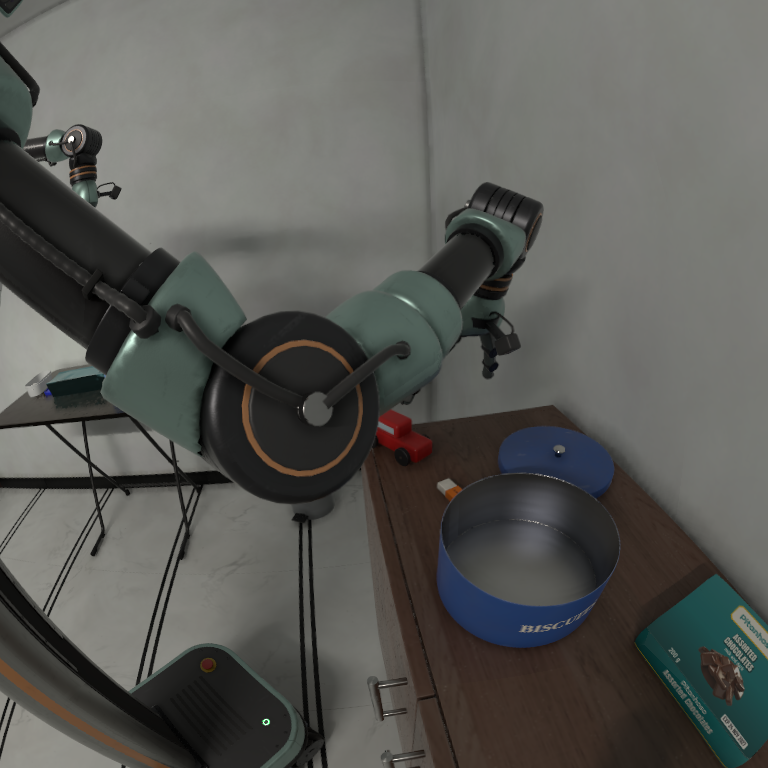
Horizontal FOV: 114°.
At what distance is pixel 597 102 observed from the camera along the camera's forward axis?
1.519 ft

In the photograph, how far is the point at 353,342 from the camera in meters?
0.197

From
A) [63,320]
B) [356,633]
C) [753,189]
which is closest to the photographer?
[63,320]

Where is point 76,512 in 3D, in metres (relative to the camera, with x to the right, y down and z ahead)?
(-1.710, 0.715, 1.582)

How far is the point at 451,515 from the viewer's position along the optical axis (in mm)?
426

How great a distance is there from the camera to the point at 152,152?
1.206 m

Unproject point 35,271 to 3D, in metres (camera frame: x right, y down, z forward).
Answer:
(-0.151, -0.049, 0.114)

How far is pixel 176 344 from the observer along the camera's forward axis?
141 mm

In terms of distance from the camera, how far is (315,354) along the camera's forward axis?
0.589 feet

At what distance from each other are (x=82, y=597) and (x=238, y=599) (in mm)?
752

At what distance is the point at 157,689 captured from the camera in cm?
66.7

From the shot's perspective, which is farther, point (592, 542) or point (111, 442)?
point (111, 442)

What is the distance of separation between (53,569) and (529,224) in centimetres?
218.5

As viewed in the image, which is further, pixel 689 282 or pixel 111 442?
pixel 111 442

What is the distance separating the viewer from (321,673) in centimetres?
97.9

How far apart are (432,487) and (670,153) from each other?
60.8 cm

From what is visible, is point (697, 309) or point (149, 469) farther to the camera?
point (149, 469)

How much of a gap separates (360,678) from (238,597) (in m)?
0.570

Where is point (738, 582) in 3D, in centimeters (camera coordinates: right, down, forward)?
(46.4, 26.0, 30.2)

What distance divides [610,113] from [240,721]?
1460mm

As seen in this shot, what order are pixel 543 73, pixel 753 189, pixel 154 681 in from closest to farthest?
1. pixel 753 189
2. pixel 543 73
3. pixel 154 681

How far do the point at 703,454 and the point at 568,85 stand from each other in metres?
0.677

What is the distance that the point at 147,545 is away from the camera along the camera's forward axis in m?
1.447
